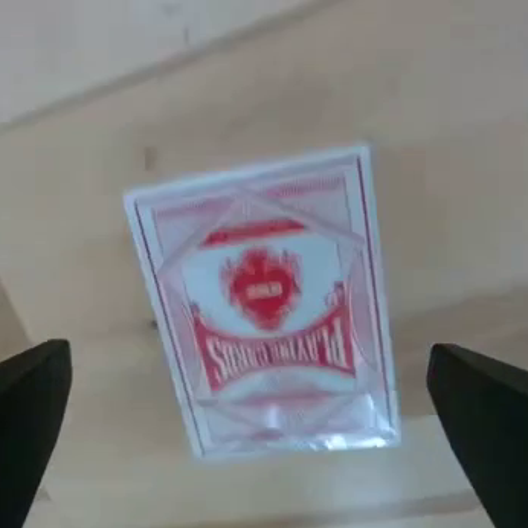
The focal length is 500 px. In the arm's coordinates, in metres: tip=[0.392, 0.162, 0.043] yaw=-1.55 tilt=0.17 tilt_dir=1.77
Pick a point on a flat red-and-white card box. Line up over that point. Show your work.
Flat red-and-white card box: pixel (267, 301)
Where the gripper would land: (269, 274)
Gap right in the picture ~ 0.000 m
Gap up in the picture ~ -0.010 m
Picture right, in the arm's axes = (cos(yaw), sin(yaw)) = (cos(-1.55), sin(-1.55)) = (0.021, -1.000)
Picture up, in the arm's axes = (-sin(yaw), cos(yaw)) = (1.000, 0.021)
Move = gap right * picture right + gap up * picture up = 0.000 * (0.021, -1.000) + (-0.010) * (1.000, 0.021) = (-0.010, 0.000) m
New position = tip + move = (0.392, 0.162) + (-0.010, 0.000) = (0.382, 0.162) m
Distance to move = sqrt((-0.010)**2 + 0.000**2) = 0.010 m
Lined up before the move (within 0.02 m)? 0.010 < 0.02, so yes
